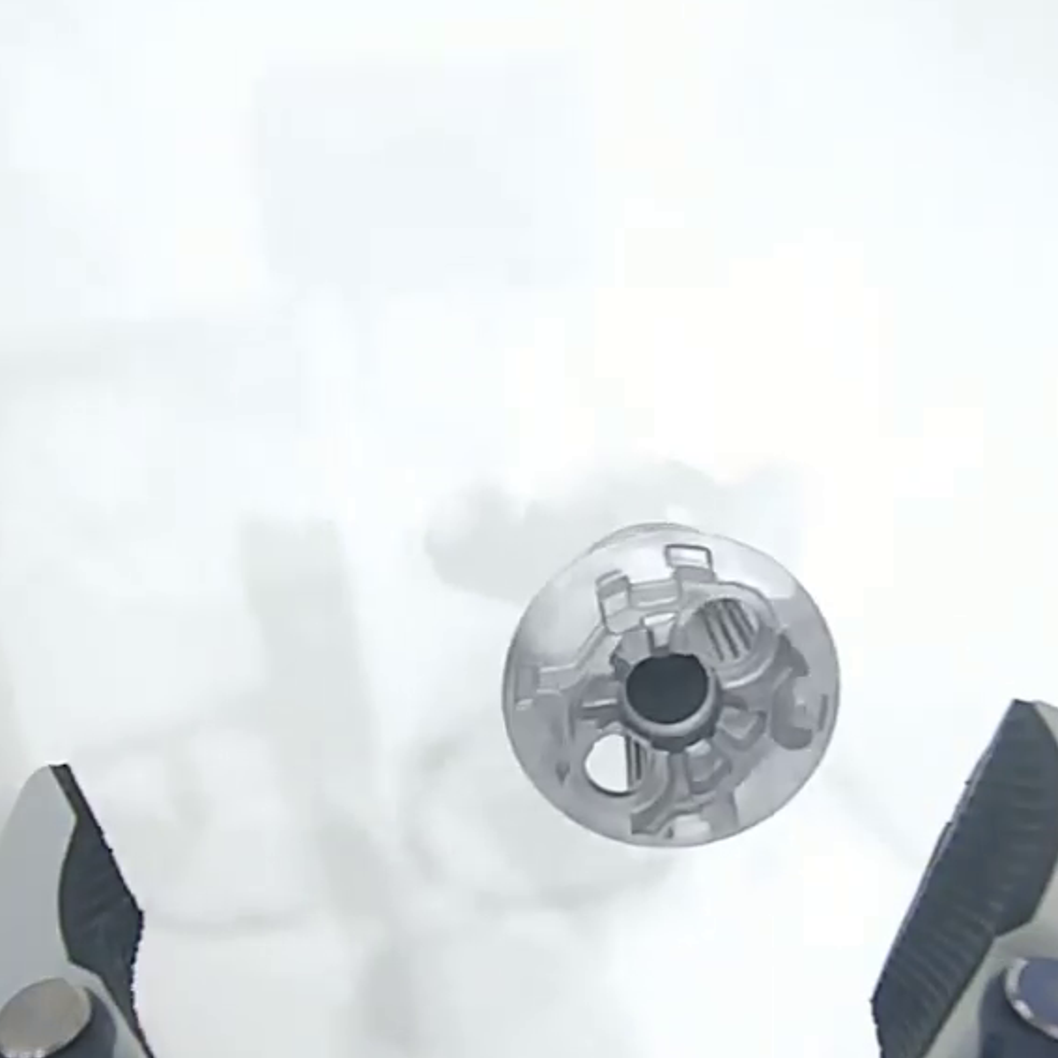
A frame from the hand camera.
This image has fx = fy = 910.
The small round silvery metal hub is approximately 5.5 centimeters in width.
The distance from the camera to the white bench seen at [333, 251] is 18.5 centimeters.
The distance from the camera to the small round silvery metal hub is 15.0 centimeters.
